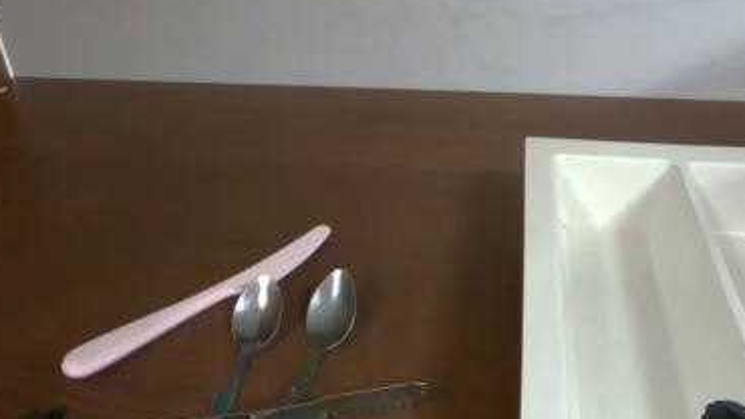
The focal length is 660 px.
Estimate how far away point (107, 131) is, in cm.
57.9
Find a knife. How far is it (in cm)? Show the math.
Pixel: (99, 351)
Edge pixels: (63, 371), (325, 239)
Apparent size = sqrt((325 - 63)**2 + (371 - 239)**2) = 293 px
Actual size ~ 16.6 cm
Depth = focal length * actual size / apparent size = 660 * 16.6 / 293 = 37.4 cm
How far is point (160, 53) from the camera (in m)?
0.65
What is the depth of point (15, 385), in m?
0.33
